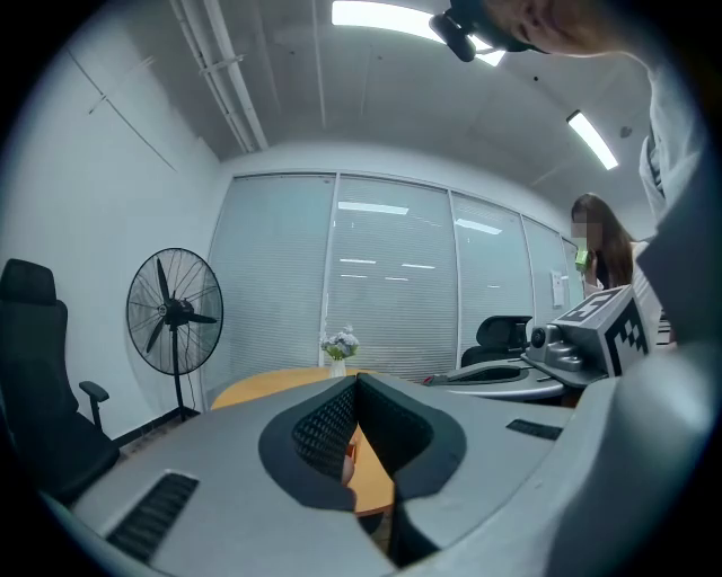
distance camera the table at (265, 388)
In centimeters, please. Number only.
68.8
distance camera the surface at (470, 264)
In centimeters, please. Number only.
138.5
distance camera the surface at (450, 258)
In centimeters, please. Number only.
137.0
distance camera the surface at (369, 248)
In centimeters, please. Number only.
131.7
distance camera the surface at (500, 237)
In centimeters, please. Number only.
147.9
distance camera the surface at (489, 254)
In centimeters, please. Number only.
142.6
